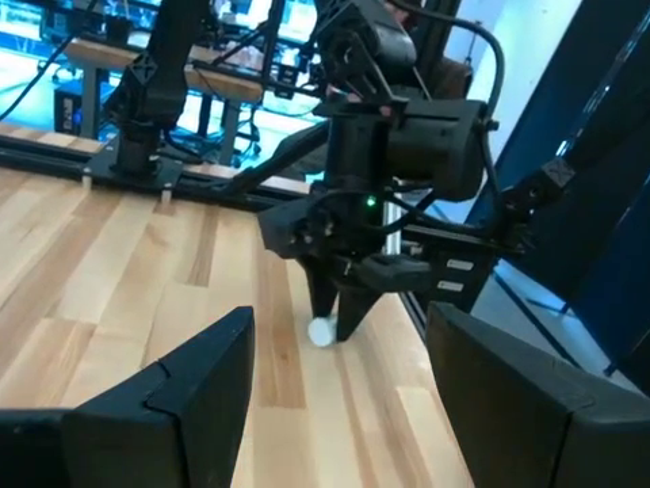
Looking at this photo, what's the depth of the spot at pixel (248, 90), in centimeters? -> 175.1 centimeters.
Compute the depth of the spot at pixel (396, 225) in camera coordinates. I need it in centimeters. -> 39.1 centimeters.
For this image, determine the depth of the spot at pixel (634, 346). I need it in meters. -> 2.225 meters.
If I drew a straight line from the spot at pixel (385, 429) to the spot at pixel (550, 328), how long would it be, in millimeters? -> 2546 millimeters.
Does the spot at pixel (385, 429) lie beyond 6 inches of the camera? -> Yes.
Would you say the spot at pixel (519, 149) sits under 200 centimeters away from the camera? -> No.
